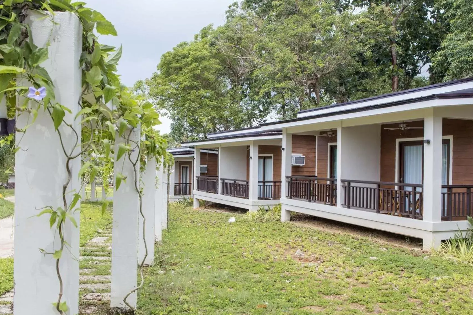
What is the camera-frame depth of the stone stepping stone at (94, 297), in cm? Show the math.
Opposite edges: (81, 297), (110, 297)
Actual size parallel to the image plane ≈ 34.4 cm
Apparent size = 110 - 81 = 29 px
Focal length ≈ 400 px
Depth = focal length · actual size / apparent size = 400 · 34.4 / 29 = 474.5 cm
